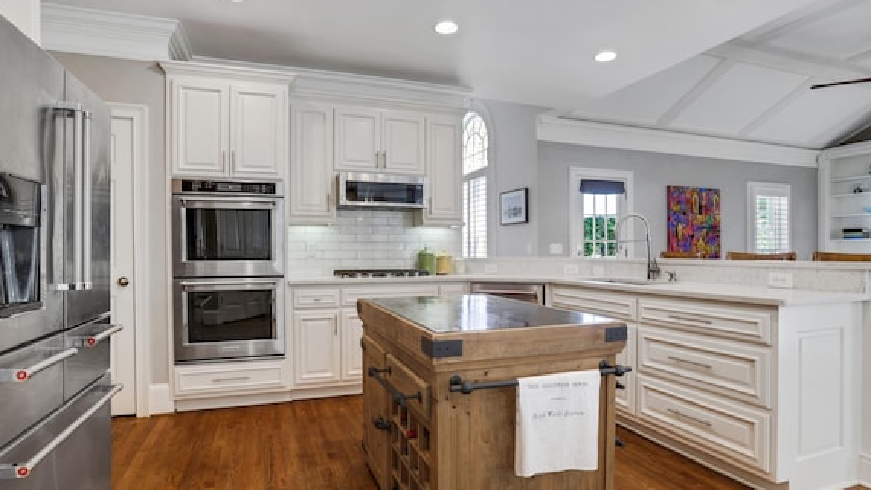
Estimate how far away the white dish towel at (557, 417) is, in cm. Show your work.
Opposite edges: (557, 373), (557, 472)
Physical size ≈ 31.7 cm
Apparent size = 472 − 373 = 99 px
Focal length ≈ 470 px
Distance = focal length × physical size ÷ apparent size = 470 × 31.7 ÷ 99 = 150.5 cm
